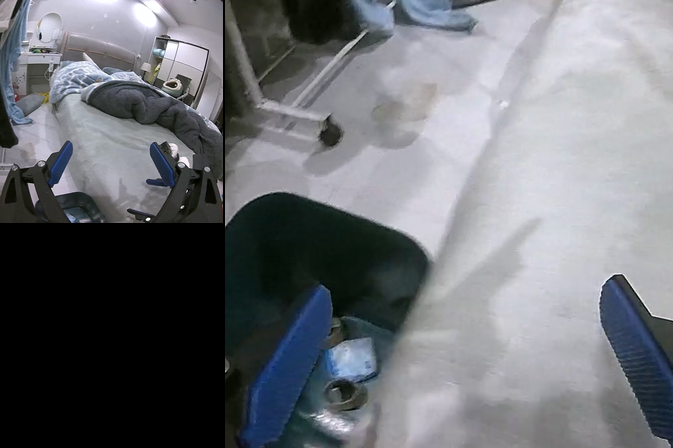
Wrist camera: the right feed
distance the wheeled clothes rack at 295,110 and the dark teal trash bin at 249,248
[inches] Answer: Straight line: 19.2in.
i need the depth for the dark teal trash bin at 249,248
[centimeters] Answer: I'd estimate 39.2cm.
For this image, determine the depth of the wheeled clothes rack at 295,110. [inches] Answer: 30.9in from the camera.
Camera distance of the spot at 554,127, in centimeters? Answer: Close to 22.5cm.
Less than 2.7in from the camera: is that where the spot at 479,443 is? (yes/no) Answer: no
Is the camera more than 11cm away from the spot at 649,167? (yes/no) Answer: yes
